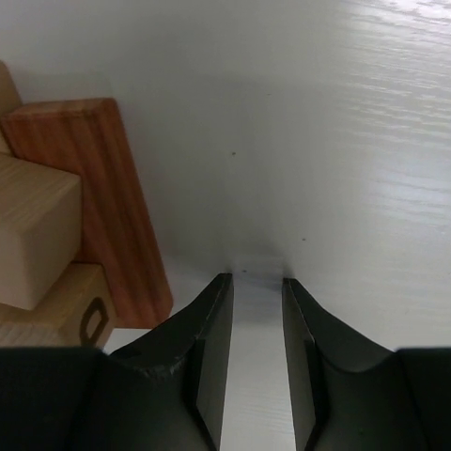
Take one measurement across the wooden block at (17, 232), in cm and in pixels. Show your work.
Real size ~ 4.2 cm
Edges: (17, 160), (17, 305)
Apparent size = 305 - 160 = 145 px
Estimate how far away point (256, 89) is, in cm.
10.8
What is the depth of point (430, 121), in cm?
11.0
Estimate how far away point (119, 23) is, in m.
0.101
